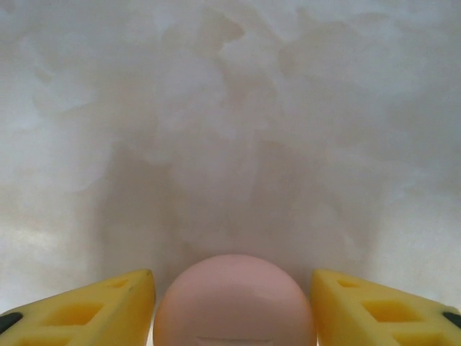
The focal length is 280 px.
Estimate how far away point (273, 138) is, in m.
0.088
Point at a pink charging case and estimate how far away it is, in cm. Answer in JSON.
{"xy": [231, 299], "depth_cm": 7.7}
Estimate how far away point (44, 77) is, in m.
0.087
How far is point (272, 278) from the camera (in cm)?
8.1
